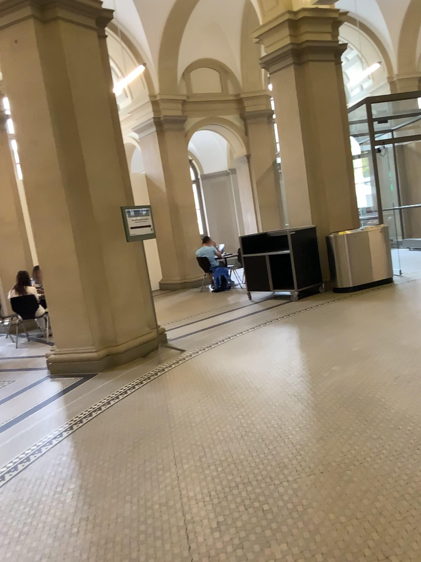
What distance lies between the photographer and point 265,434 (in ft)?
10.4

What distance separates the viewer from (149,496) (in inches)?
104

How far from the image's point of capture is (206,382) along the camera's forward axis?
4.43 m

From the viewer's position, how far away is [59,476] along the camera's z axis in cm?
304

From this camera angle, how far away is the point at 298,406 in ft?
11.6

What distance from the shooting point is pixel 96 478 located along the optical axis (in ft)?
9.61

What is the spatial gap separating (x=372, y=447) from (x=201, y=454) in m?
1.05

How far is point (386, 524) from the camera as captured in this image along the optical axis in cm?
212

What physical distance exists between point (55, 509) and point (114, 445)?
0.72m

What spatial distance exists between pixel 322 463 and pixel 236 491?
53 centimetres

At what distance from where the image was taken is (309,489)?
2.46 meters

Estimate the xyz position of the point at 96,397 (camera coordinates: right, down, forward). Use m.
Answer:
(-1.08, 1.10, 4.39)

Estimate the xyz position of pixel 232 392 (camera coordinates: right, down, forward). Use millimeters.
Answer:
(182, 978, 4039)

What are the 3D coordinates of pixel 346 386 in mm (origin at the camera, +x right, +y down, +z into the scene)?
(1082, 856, 3754)

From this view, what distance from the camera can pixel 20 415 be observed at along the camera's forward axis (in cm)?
423
